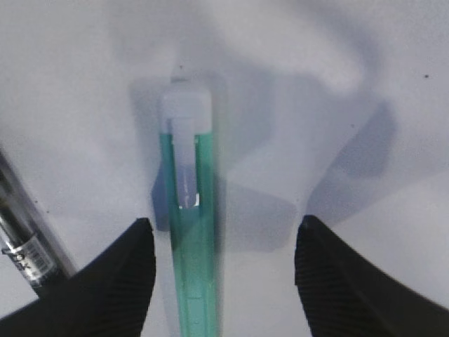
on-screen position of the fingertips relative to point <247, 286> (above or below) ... above
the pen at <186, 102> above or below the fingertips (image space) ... above
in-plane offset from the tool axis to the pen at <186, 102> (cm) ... left 1.0 / up 4.7
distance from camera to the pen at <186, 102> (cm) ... 9.5
